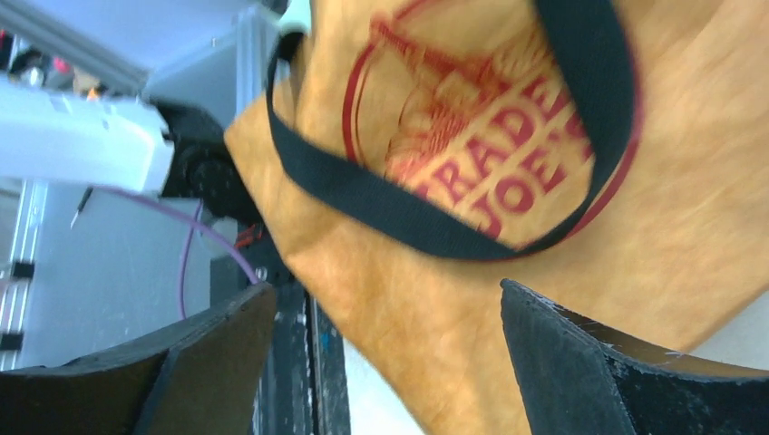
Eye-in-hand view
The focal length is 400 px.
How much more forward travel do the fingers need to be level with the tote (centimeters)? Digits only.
10.1

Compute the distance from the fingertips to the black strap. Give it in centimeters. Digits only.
15.5

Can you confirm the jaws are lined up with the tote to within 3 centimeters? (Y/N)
N.

